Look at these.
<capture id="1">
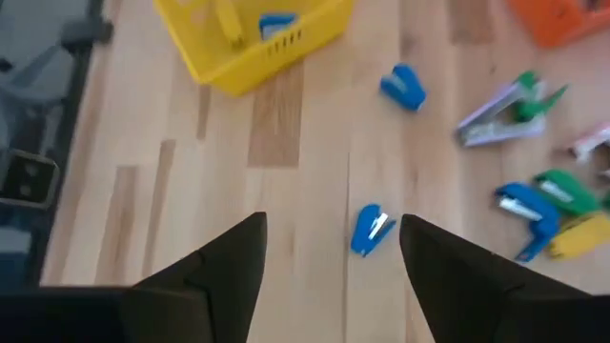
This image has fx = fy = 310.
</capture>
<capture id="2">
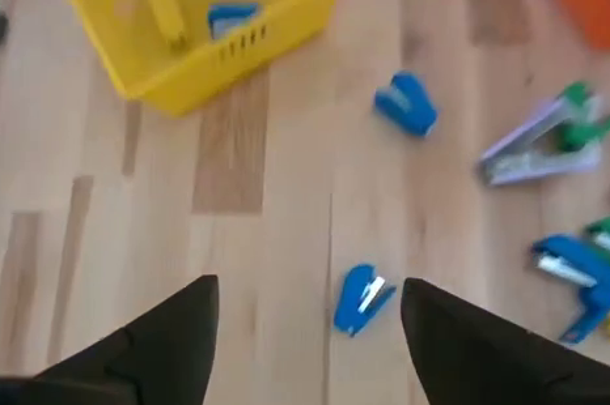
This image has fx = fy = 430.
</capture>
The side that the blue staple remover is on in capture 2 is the right.
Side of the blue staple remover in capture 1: right.
